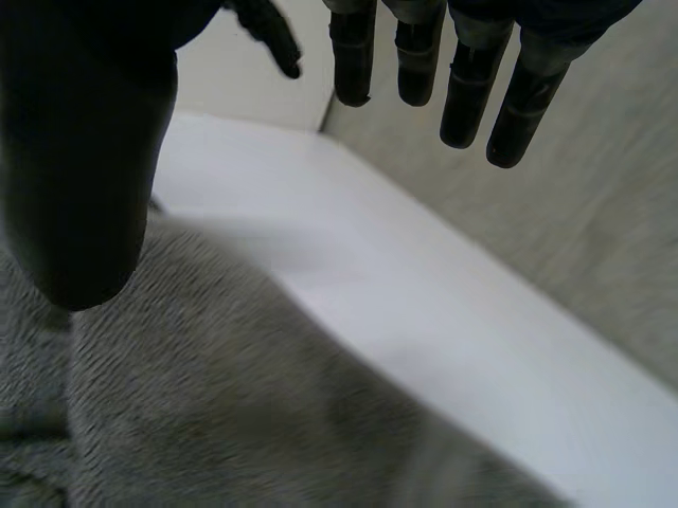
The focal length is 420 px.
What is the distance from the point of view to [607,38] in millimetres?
520

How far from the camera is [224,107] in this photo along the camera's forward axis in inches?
30.55

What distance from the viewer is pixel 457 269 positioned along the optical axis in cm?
56.0

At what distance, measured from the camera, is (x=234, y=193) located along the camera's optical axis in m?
0.52

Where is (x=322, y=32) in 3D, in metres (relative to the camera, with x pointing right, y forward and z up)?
(-0.024, 0.802, 0.422)

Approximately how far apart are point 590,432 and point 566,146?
37.2 centimetres

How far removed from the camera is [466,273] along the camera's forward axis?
56.2 cm

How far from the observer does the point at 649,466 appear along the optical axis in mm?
356

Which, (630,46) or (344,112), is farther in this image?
(344,112)

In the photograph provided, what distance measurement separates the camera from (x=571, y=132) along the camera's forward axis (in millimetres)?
558

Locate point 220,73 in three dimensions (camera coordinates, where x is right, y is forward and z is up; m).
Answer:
(-0.204, 0.740, 0.316)

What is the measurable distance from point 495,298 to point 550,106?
0.933ft

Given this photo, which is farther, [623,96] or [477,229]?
[477,229]

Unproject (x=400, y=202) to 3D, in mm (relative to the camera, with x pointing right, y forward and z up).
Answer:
(113, 720, 83)

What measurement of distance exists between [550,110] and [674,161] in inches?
6.45

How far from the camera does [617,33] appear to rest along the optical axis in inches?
20.16

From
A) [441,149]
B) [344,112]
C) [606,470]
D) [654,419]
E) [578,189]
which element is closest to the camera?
[606,470]

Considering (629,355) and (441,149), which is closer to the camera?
(629,355)

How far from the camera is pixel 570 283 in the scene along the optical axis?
1.868 ft

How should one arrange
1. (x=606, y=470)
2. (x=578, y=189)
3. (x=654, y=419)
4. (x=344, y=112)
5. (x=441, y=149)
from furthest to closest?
(x=344, y=112) > (x=441, y=149) > (x=578, y=189) > (x=654, y=419) > (x=606, y=470)

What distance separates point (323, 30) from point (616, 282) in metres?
0.66

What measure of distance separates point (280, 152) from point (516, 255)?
1.370 ft

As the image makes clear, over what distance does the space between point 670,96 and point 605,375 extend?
0.33 m
